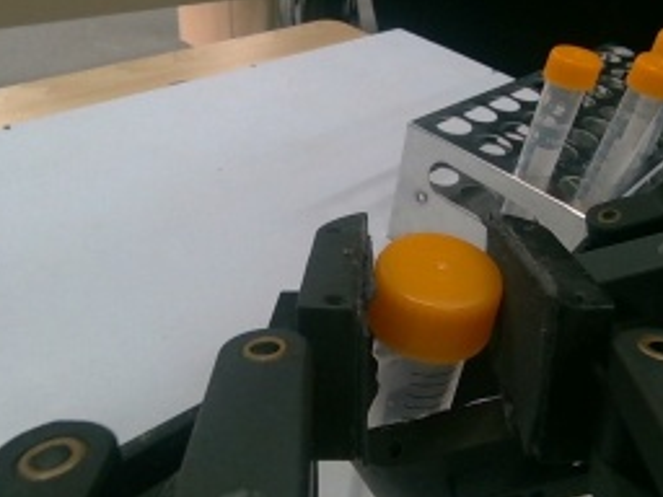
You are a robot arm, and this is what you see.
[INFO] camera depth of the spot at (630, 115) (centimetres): 22.9
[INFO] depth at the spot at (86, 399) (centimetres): 22.9
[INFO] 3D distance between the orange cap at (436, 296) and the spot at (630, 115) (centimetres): 18.7
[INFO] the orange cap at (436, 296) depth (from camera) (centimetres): 9.2
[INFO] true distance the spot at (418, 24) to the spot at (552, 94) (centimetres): 125.6
